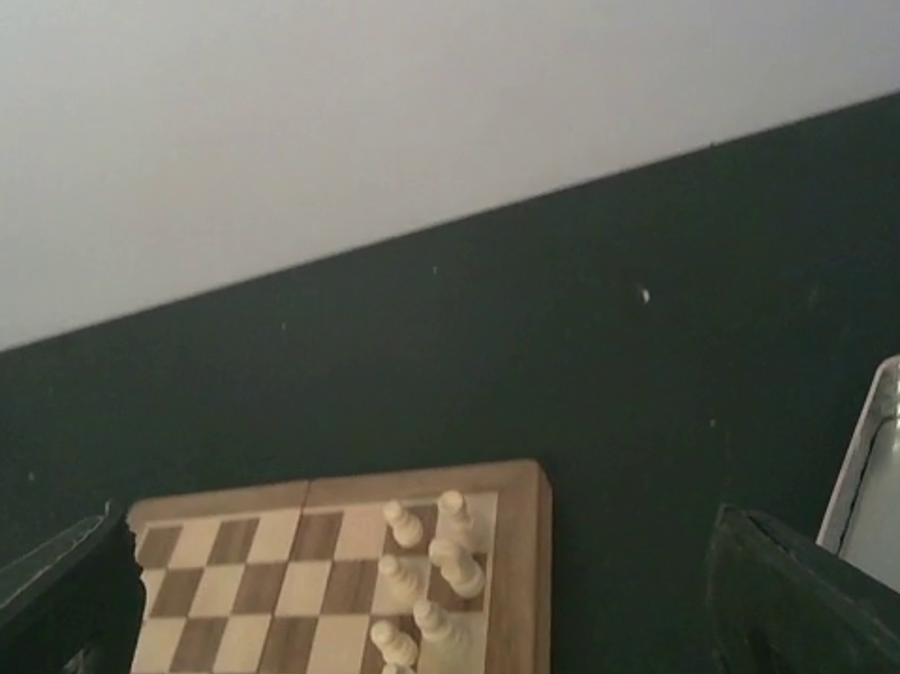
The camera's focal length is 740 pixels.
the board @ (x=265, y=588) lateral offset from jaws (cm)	left: 8
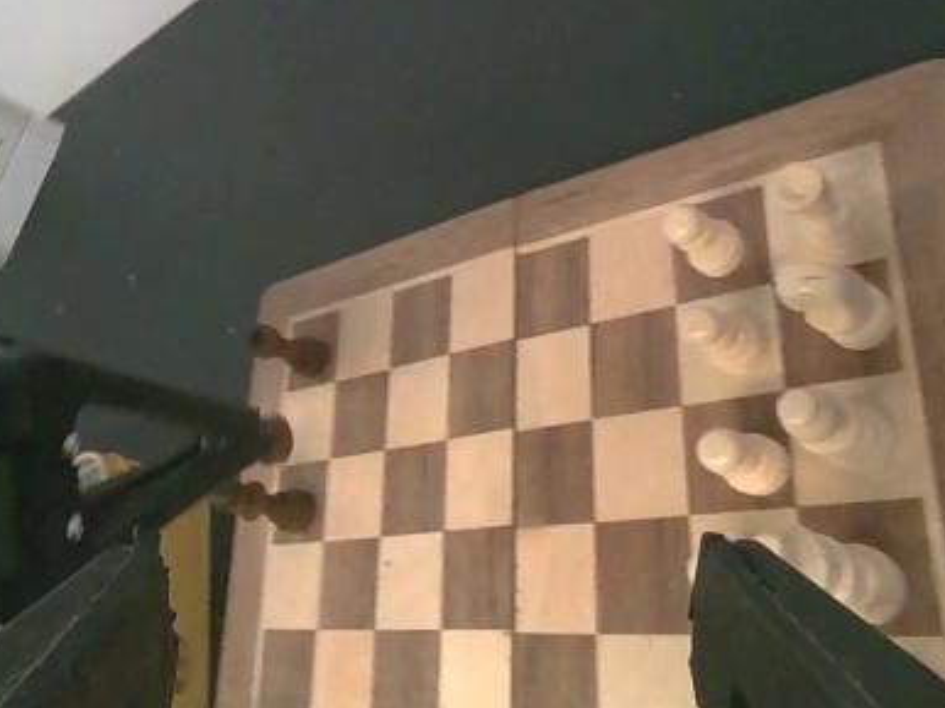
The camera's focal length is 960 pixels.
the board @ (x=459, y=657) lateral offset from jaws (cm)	right: 1
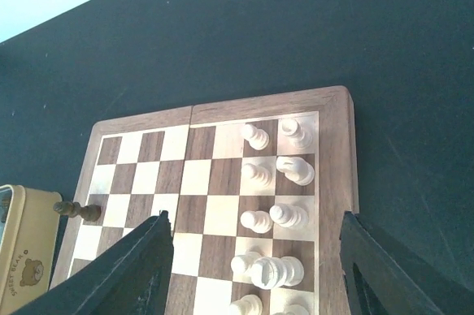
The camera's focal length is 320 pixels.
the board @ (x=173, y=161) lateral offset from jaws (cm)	left: 7
